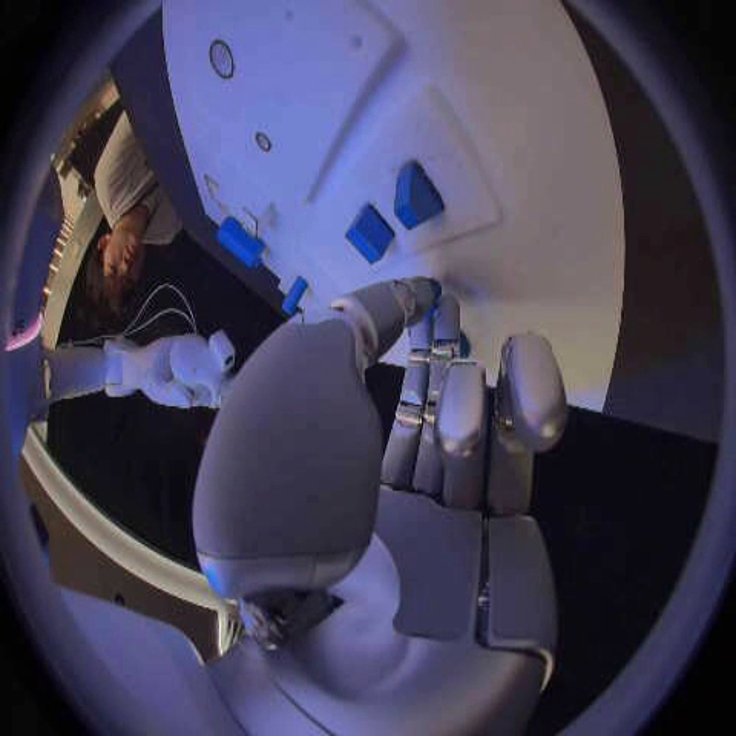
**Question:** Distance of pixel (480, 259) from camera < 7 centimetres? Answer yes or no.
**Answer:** no

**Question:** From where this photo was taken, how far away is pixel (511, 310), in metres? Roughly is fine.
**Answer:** I'd estimate 0.11 metres.

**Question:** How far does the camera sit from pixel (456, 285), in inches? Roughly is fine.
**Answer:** 5 inches or so.

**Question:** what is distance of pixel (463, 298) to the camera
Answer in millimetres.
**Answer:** Pixel (463, 298) sits about 125 millimetres away.

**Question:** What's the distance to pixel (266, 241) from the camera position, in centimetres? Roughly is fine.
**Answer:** 22 centimetres.

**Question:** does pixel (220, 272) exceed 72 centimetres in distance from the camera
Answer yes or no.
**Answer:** no

